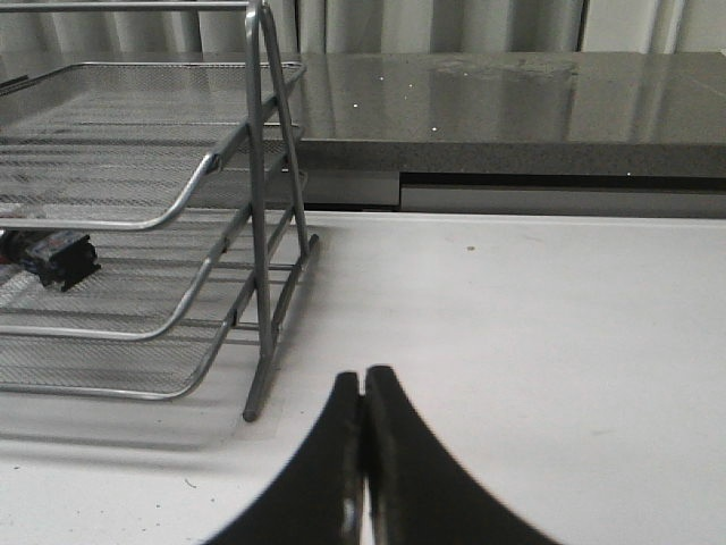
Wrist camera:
**What's the 3D distance the spot at 706,36 to the spot at 583,199 in millimetres?**
731 mm

**Which of the two, the spot at 307,502 or the spot at 706,36, is further from the camera?**
the spot at 706,36

**quick check: the spot at 583,199 or the spot at 553,67 closer to cam?**
the spot at 583,199

